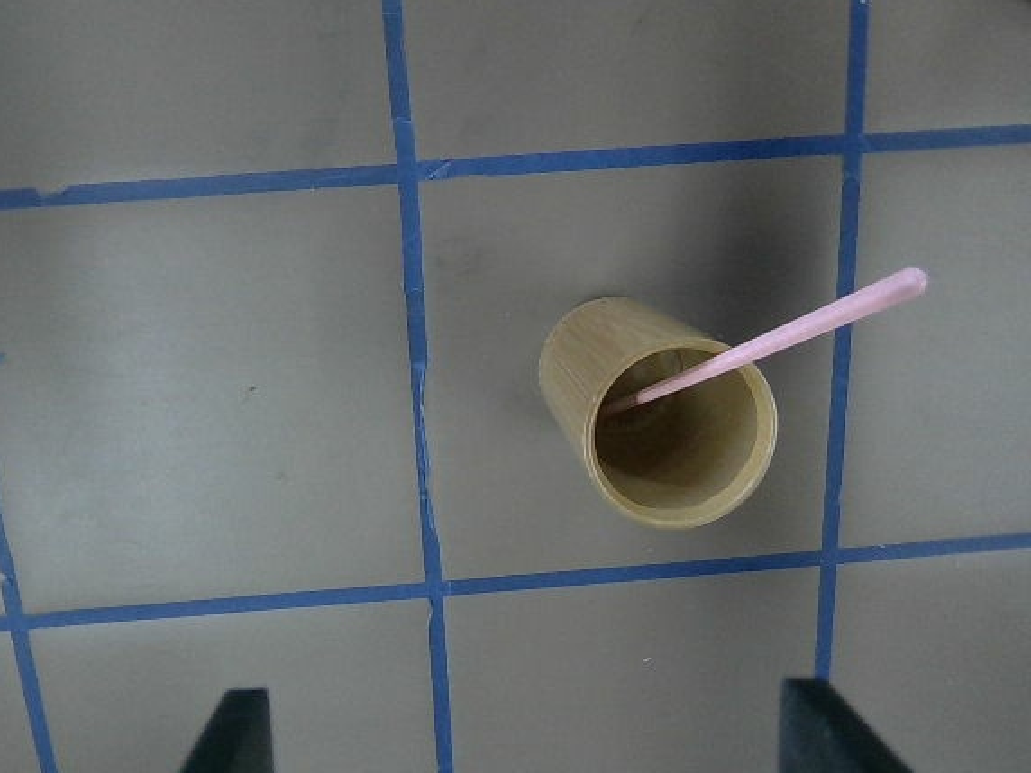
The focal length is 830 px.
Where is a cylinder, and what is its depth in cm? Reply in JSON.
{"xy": [676, 460], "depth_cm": 41.0}
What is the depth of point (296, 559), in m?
0.488
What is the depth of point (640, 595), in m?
0.506
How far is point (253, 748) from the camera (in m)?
0.132
